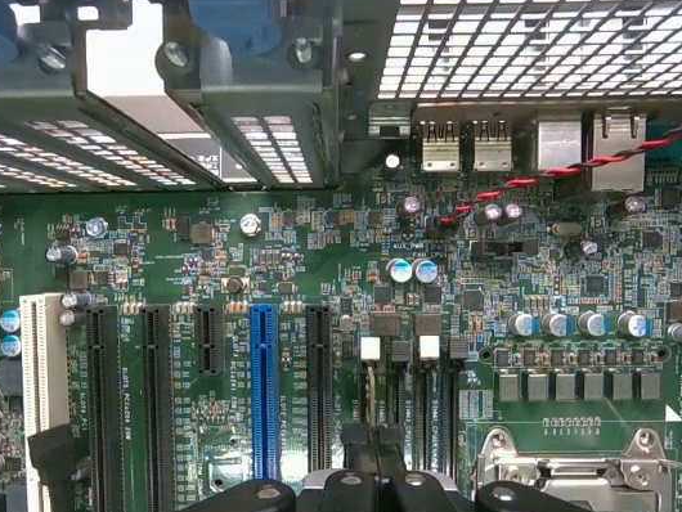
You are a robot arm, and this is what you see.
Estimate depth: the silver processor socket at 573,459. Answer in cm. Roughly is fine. 19
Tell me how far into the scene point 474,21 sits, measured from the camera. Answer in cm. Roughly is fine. 11
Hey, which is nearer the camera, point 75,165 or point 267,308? point 75,165
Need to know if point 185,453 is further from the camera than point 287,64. yes
